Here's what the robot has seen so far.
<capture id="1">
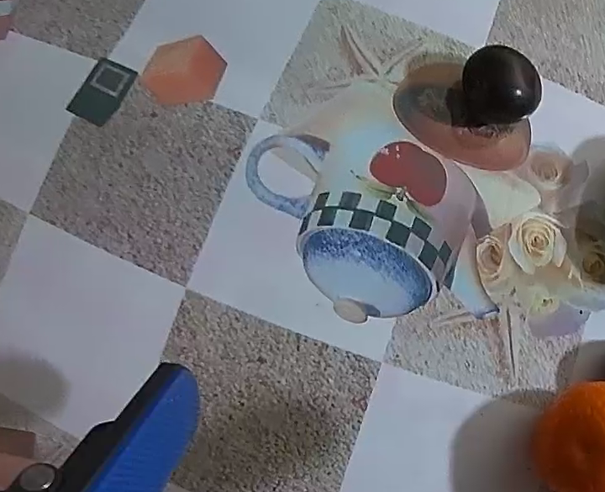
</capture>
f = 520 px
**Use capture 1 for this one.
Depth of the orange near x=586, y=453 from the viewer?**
approximately 12.4 cm

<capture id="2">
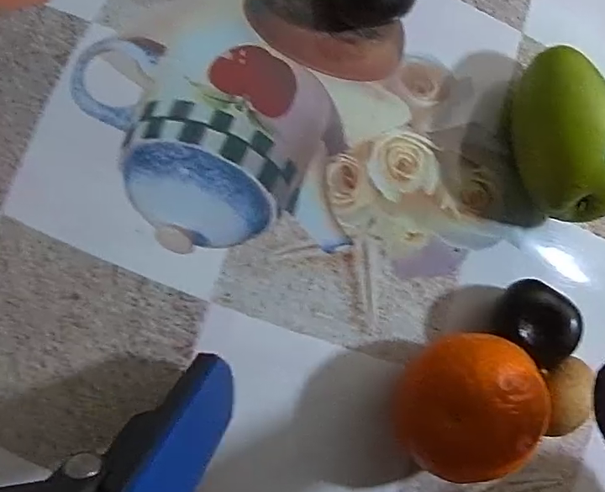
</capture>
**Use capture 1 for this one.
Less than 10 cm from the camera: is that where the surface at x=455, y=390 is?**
no

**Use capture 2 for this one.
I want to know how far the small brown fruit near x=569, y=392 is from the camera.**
approximately 12.7 cm

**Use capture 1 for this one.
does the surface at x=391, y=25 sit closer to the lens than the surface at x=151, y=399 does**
no

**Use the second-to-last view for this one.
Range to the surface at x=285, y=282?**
approximately 16.5 cm

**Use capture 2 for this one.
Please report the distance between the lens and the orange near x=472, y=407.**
approximately 11.1 cm

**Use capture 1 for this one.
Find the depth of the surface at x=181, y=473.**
approximately 15.2 cm

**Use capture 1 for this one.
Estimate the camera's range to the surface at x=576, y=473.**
approximately 12.5 cm

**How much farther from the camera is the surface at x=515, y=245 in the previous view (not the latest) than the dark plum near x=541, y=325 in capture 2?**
3.9 cm

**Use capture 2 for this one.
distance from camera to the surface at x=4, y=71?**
approximately 13.3 cm

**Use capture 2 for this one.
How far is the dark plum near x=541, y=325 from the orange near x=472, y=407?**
approximately 3.4 cm

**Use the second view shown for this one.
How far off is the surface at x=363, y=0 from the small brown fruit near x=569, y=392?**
approximately 12.7 cm

